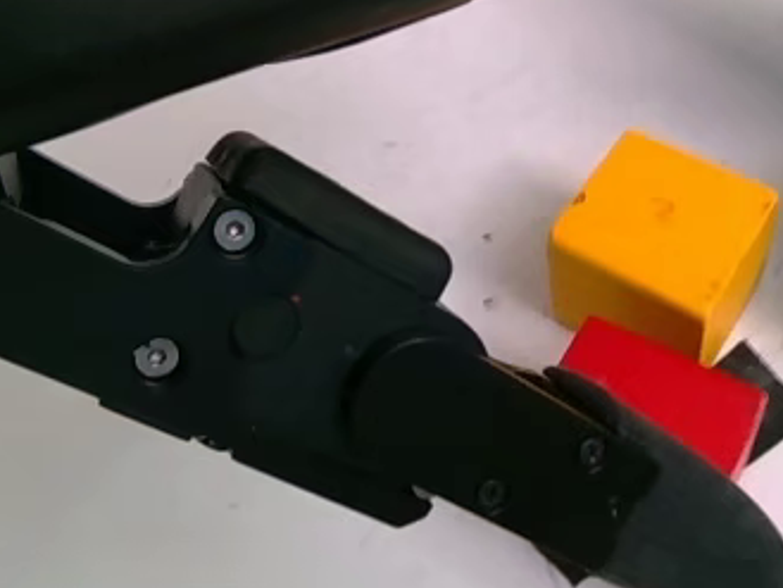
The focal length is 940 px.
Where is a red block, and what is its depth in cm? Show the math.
Pixel: (712, 410)
Endpoints: (580, 333), (753, 437)
Apparent span = √((753 − 580)² + (437 − 333)²) = 202 px
Physical span ≈ 4.8 cm
Distance from the camera = focal length × physical span ÷ apparent span = 940 × 4.8 ÷ 202 = 22.3 cm
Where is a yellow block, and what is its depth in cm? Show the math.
Pixel: (660, 248)
Endpoints: (626, 327), (695, 157)
Apparent span = √((695 − 626)² + (327 − 157)²) = 183 px
Physical span ≈ 4.7 cm
Distance from the camera = focal length × physical span ÷ apparent span = 940 × 4.7 ÷ 183 = 24.1 cm
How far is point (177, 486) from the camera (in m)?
0.265
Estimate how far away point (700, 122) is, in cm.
30.8
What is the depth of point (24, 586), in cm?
25.4
